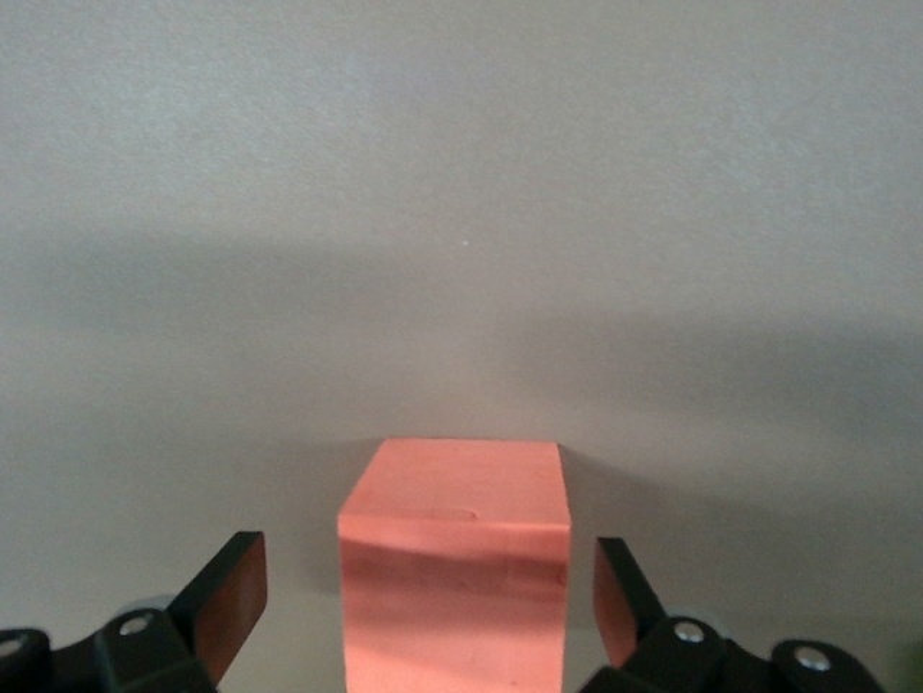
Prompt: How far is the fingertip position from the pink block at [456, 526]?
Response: around 26 mm

